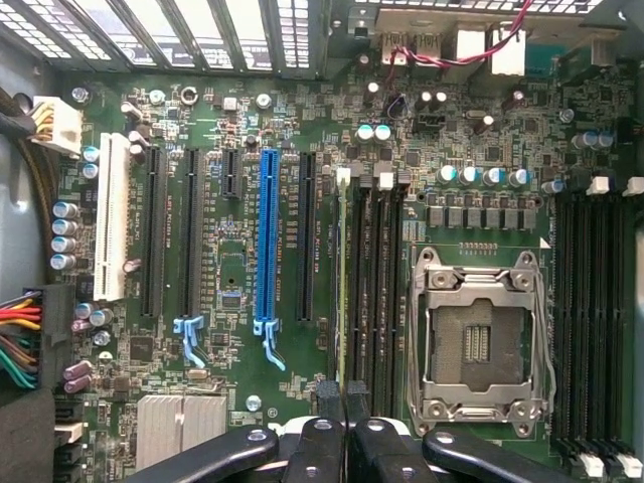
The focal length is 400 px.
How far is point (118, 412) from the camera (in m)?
0.21
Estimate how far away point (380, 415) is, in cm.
21.5
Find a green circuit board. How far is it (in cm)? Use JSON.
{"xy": [314, 118], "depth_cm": 22.2}
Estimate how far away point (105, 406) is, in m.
0.21
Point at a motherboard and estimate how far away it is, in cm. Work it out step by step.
Pixel: (280, 236)
Edge pixels: (59, 278), (632, 264)
Apparent span = sqrt((632 - 59)**2 + (278 - 264)**2) = 573 px
Actual span ~ 32.3 cm
Distance = focal length * actual span / apparent span = 400 * 32.3 / 573 = 22.5 cm
